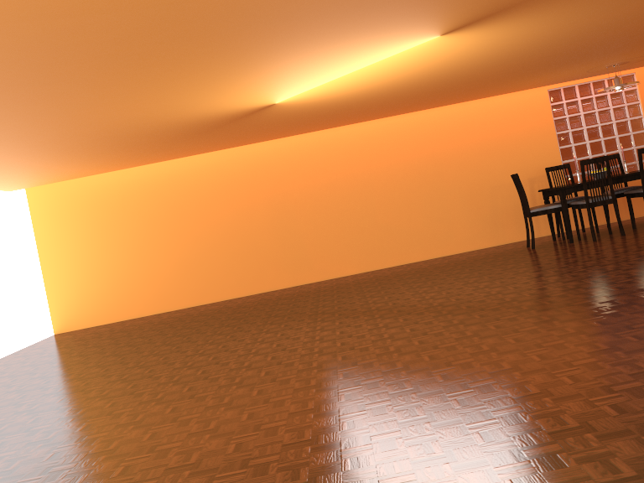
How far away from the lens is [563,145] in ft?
28.9

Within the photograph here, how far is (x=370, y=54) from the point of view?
469cm

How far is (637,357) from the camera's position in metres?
2.85

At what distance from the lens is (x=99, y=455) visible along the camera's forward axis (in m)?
3.05

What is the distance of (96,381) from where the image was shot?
493cm

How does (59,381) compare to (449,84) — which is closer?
(59,381)

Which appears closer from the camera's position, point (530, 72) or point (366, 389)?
point (366, 389)

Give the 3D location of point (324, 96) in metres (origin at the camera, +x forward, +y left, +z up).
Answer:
(5.99, -0.02, 1.18)

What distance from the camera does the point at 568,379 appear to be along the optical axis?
9.02ft

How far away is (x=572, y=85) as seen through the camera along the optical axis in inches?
345

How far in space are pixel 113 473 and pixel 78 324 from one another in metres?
6.51

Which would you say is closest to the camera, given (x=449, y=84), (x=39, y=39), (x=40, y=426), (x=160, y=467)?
(x=160, y=467)

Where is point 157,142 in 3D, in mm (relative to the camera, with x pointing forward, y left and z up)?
(6824, 1508, 904)

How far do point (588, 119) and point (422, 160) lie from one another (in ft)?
6.75

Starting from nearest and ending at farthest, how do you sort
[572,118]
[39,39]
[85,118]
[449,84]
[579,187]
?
[39,39], [85,118], [449,84], [579,187], [572,118]

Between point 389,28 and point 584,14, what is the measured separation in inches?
59.2

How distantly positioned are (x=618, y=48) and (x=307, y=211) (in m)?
3.92

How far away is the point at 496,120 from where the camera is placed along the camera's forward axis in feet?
28.8

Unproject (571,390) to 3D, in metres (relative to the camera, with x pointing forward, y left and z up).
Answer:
(2.61, -0.88, -0.52)

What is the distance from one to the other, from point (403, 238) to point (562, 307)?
4.71m

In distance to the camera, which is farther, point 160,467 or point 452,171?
point 452,171

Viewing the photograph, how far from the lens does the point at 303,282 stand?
888 centimetres

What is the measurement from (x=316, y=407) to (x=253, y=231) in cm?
586
